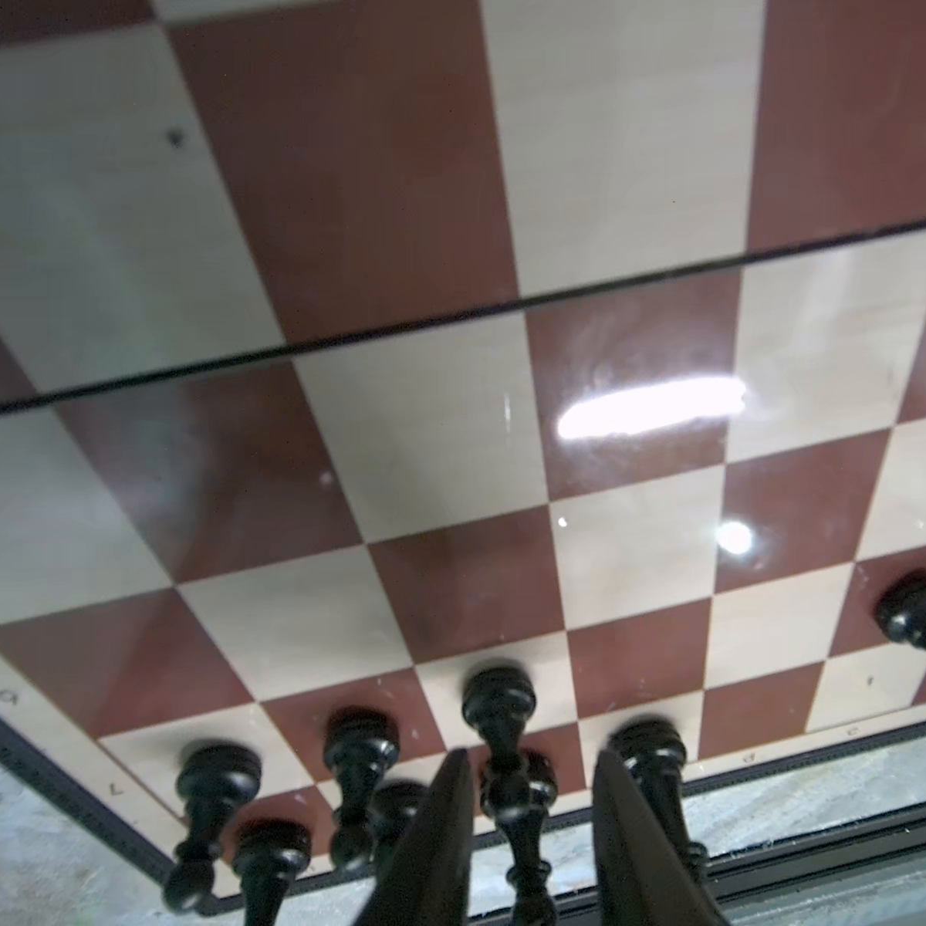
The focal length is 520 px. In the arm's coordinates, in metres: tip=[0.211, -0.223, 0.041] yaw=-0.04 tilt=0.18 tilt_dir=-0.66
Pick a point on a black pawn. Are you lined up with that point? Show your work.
Black pawn: at (914, 609)
Where the gripper would land: (522, 750)
Error right in the picture ≈ 0.087 m
Error up in the picture ≈ 0.011 m
Picture right, in the arm's axes = (cos(yaw), sin(yaw)) = (cos(-0.04), sin(-0.04)) = (0.999, -0.040)
Picture up, in the arm's axes = (-sin(yaw), cos(yaw)) = (0.040, 0.999)
Move = error right × picture right + error up × picture up = 0.087 × (0.999, -0.040) + 0.011 × (0.040, 0.999) = (0.087, 0.008) m
Target = tip + move = (0.211, -0.223) + (0.087, 0.008) = (0.298, -0.215) m
Length of the move = √(0.087² + 0.008²) = 0.087 m
Lined up (within 0.02 m)? 0.087 ≥ 0.02, so no
